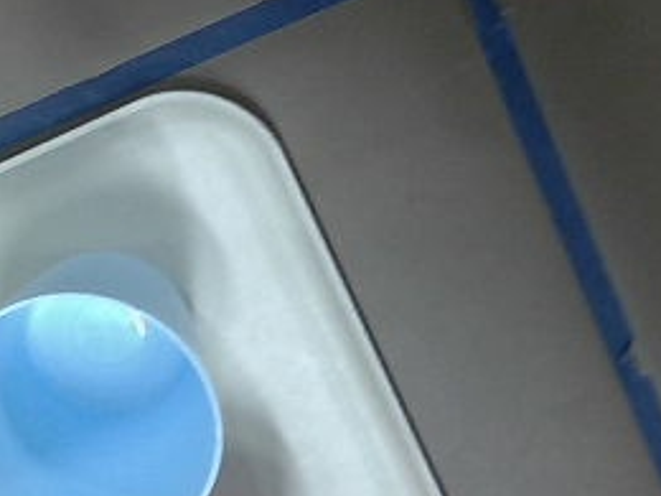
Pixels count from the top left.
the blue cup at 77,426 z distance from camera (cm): 37.9
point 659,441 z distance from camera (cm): 42.1
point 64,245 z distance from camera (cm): 38.2
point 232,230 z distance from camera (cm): 38.6
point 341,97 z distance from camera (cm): 38.1
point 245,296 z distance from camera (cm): 39.2
